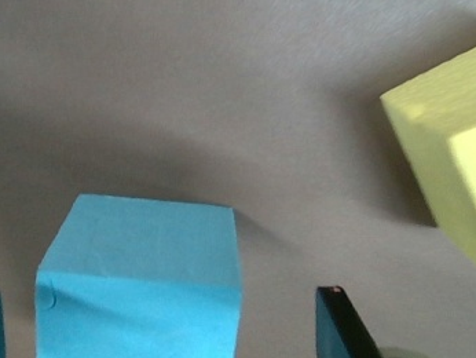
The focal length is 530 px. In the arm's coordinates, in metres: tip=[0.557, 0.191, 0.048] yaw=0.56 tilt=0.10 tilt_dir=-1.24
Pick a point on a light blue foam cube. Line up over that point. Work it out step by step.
Light blue foam cube: at (139, 313)
Where the gripper would land: (160, 295)
Gap right in the image ≈ -0.006 m
Gap up in the image ≈ 0.000 m
Image right, in the arm's axes = (cos(yaw), sin(yaw)) = (cos(0.56), sin(0.56)) = (0.847, 0.531)
Image up, in the arm's axes = (-sin(yaw), cos(yaw)) = (-0.531, 0.847)
Move = gap right × image right + gap up × image up = -0.006 × (0.847, 0.531) + 0.000 × (-0.531, 0.847) = (-0.005, -0.003) m
Goal = tip + move = (0.557, 0.191) + (-0.005, -0.003) = (0.552, 0.188) m
Distance to move = √((-0.005)² + (-0.003)²) = 0.006 m
Lined up before moving (within 0.02 m)? 0.006 < 0.02, so yes
